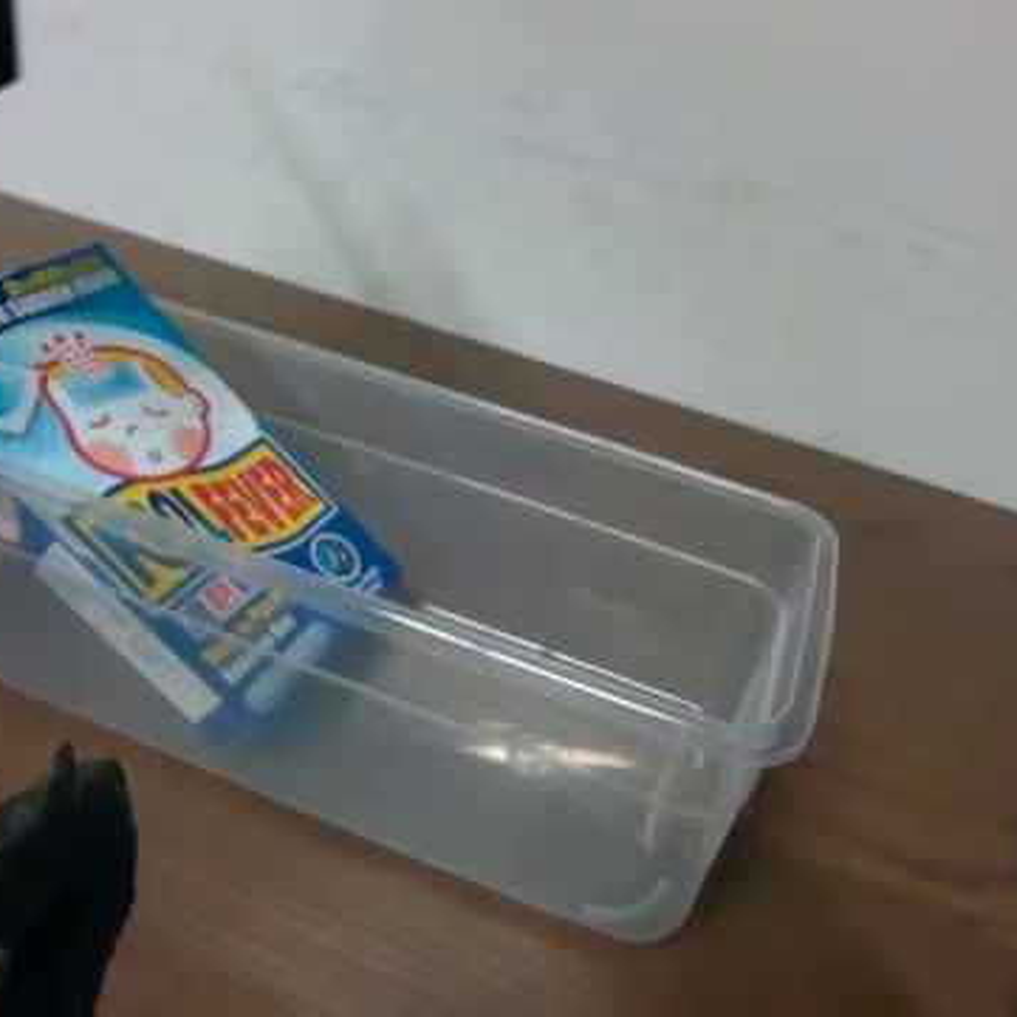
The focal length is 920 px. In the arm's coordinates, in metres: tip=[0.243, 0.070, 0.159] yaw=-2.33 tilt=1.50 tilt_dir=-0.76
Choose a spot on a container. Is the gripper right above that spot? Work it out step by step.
Container: pixel (555, 702)
Where the gripper would land: below the image
Offset right in the image ≈ 0.003 m
Offset up in the image ≈ 0.112 m
Image right, in the arm's axes = (cos(yaw), sin(yaw)) = (cos(-2.33), sin(-2.33)) = (-0.688, -0.725)
Image up, in the arm's axes = (-sin(yaw), cos(yaw)) = (0.725, -0.688)
Move = offset right × image right + offset up × image up = 0.003 × (-0.688, -0.725) + 0.112 × (0.725, -0.688) = (0.079, -0.079) m
Goal = tip + move = (0.243, 0.070) + (0.079, -0.079) = (0.322, -0.009) m
Distance to move = √(0.079² + (-0.079)²) = 0.112 m
Lined up (within 0.02 m)? 0.112 ≥ 0.02, so no
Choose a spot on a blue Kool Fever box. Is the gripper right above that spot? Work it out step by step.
Blue Kool Fever box: pixel (35, 363)
Where the gripper would land: below the image
Offset right in the image ≈ -0.182 m
Offset up in the image ≈ 0.223 m
Image right, in the arm's axes = (cos(yaw), sin(yaw)) = (cos(-2.33), sin(-2.33)) = (-0.688, -0.725)
Image up, in the arm's axes = (-sin(yaw), cos(yaw)) = (0.725, -0.688)
Move = offset right × image right + offset up × image up = -0.182 × (-0.688, -0.725) + 0.223 × (0.725, -0.688) = (0.287, -0.021) m
Goal = tip + move = (0.243, 0.070) + (0.287, -0.021) = (0.530, 0.049) m
Distance to move = √(0.287² + (-0.021)²) = 0.288 m
Lined up (within 0.02 m)? 0.288 ≥ 0.02, so no
